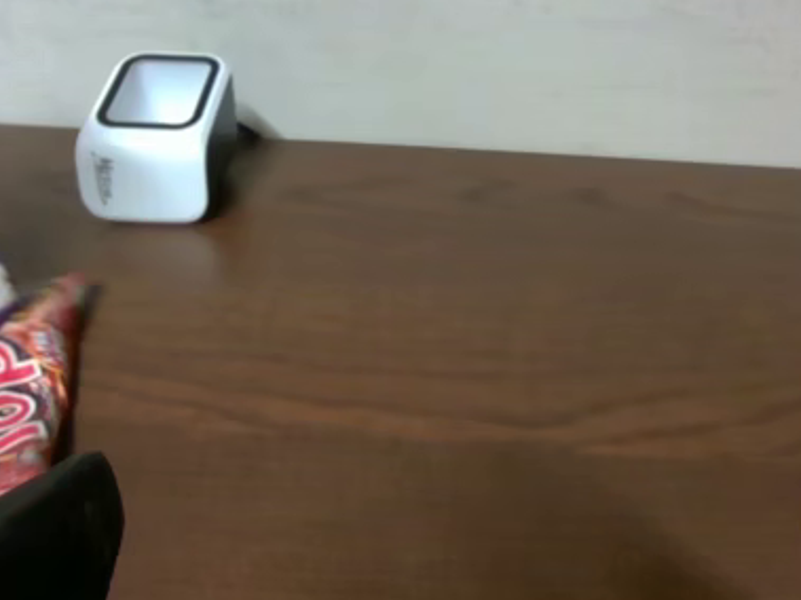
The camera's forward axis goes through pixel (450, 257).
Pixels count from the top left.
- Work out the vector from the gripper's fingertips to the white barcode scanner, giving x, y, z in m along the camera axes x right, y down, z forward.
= (-0.195, -0.118, 0.361)
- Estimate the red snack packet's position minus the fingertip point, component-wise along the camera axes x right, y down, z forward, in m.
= (-0.195, 0.028, 0.209)
